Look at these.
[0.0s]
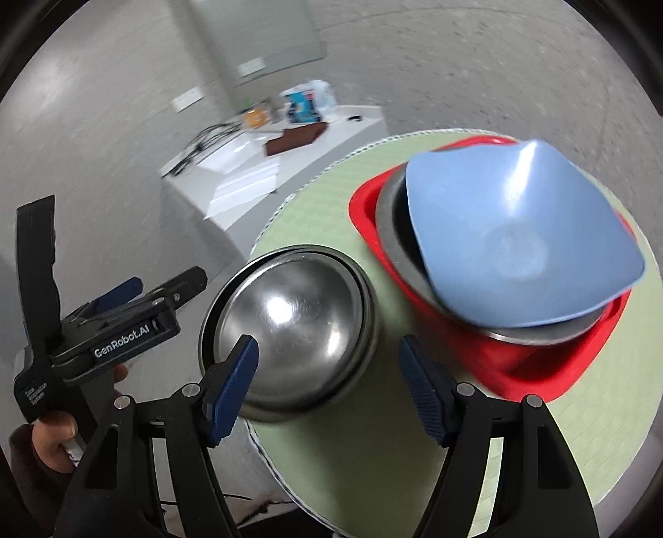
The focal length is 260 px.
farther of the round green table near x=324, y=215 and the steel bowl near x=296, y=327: the round green table
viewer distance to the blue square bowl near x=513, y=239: 6.7 inches
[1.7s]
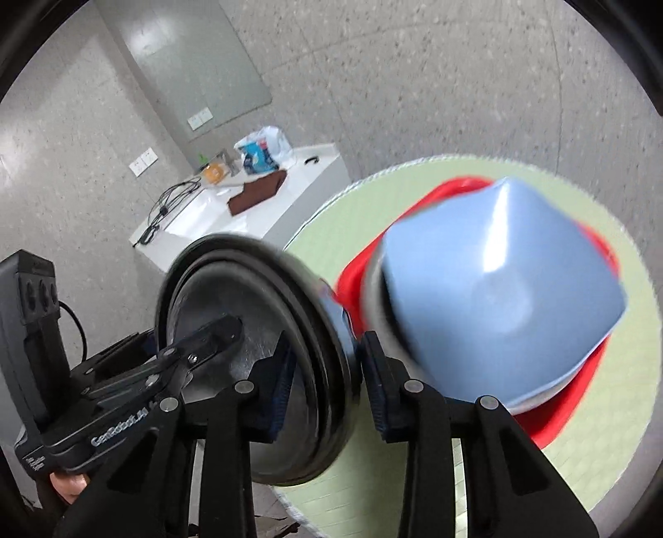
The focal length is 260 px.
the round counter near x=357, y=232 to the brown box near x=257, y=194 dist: 18.7 inches
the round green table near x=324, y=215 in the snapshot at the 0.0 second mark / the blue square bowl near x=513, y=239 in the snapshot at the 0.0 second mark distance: 9.0 inches
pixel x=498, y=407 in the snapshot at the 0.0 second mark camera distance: 2.4 inches
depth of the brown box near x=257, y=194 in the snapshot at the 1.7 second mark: 28.7 inches
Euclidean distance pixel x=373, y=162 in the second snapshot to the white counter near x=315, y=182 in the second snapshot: 7.5 inches
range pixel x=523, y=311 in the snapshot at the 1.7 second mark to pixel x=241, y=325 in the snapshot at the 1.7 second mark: 8.6 inches
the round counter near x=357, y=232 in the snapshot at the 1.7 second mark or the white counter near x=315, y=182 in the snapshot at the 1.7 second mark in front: the round counter
